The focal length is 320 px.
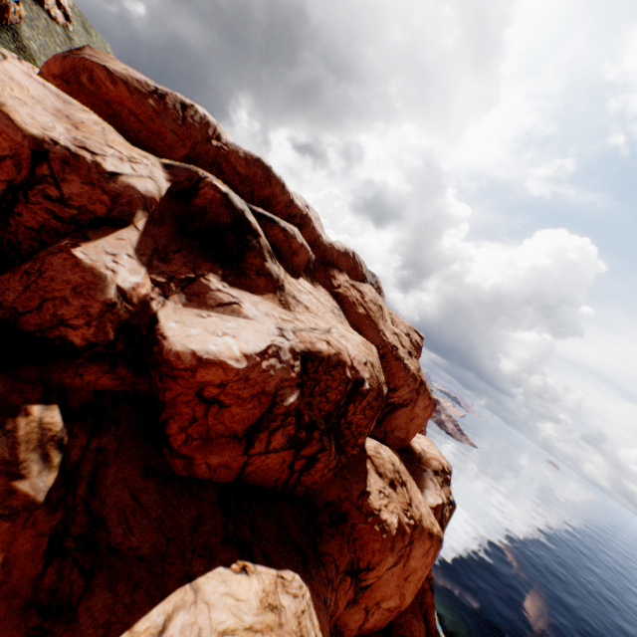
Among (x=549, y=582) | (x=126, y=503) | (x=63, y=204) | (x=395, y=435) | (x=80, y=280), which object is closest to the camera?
(x=126, y=503)

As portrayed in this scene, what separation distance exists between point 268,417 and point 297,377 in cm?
254

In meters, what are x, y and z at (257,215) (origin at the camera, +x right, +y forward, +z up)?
(-4.55, 23.67, 7.66)

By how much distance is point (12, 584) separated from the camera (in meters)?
8.97

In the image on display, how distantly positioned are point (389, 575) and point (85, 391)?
83.2 feet

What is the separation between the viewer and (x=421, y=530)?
25719mm

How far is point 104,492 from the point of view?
11547 millimetres

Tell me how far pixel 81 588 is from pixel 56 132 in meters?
18.8

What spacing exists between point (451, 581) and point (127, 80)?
6966 cm

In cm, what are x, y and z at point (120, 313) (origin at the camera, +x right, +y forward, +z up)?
(-861, 1388, 24)

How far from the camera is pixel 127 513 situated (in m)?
11.6

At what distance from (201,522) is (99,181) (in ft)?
54.0

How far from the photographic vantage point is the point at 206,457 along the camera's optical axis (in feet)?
47.7

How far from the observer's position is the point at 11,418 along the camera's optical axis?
34.2 feet

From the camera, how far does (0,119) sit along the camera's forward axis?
13375 millimetres

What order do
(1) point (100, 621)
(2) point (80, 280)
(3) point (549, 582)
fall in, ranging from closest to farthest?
(1) point (100, 621), (2) point (80, 280), (3) point (549, 582)

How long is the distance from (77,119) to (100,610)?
860 inches

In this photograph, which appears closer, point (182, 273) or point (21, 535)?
point (21, 535)

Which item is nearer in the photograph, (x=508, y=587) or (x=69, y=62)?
(x=69, y=62)

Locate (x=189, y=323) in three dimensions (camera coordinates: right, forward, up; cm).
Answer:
(-619, 1530, -26)

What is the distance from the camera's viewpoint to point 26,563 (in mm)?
9312

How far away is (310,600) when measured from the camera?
13195mm

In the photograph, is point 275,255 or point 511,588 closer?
point 275,255
